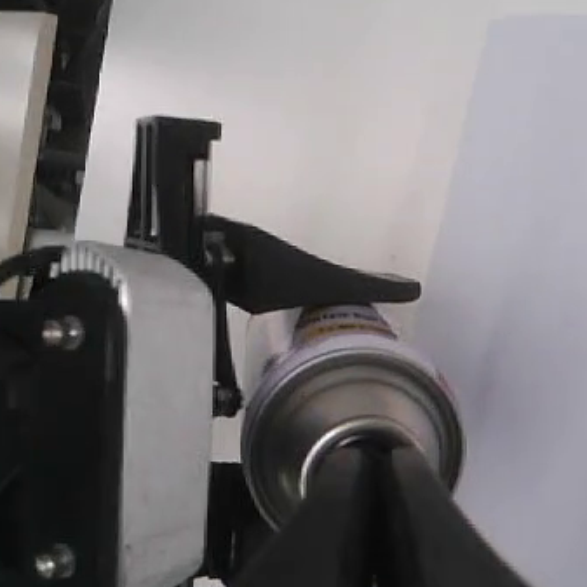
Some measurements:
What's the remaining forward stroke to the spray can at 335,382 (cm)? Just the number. 11.4
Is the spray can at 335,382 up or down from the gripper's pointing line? down
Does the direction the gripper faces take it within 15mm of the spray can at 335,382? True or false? false
